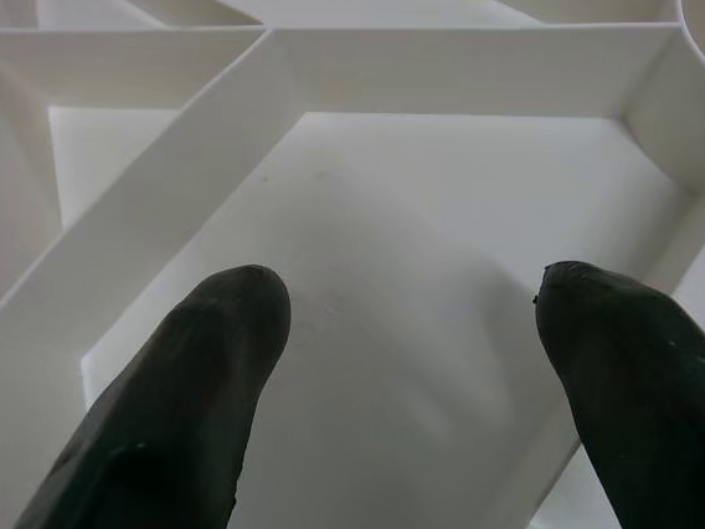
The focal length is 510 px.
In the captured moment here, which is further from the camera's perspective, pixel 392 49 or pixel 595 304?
pixel 392 49

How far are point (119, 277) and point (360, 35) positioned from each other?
9.4 cm

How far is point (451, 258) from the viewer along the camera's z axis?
128 millimetres

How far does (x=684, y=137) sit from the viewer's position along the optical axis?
0.407ft

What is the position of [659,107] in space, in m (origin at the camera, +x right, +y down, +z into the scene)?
(0.080, -0.041, 0.127)

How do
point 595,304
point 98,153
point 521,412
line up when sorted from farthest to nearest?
point 98,153, point 521,412, point 595,304

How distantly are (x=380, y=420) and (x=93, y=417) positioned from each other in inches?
2.61

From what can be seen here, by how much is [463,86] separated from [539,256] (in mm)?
54

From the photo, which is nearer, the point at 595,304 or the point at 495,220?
the point at 595,304

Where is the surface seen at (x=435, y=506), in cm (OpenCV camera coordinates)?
(1.7, 5.0, 10.3)

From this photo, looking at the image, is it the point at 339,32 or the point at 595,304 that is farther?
the point at 339,32

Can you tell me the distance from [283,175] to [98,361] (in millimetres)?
73

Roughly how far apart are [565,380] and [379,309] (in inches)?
1.97

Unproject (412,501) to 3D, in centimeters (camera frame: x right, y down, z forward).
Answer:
(1.3, 4.9, 10.4)

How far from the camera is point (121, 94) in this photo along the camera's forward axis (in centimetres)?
17.0

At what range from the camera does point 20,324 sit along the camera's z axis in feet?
0.42

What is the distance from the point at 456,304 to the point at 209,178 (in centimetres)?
8.0

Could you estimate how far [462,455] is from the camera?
0.355 ft

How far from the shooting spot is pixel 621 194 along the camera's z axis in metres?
0.13

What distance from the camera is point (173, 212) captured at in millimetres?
143

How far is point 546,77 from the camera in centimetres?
13.4

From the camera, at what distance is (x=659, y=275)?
115mm

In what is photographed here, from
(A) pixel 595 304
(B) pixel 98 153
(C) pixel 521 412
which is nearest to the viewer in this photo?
(A) pixel 595 304
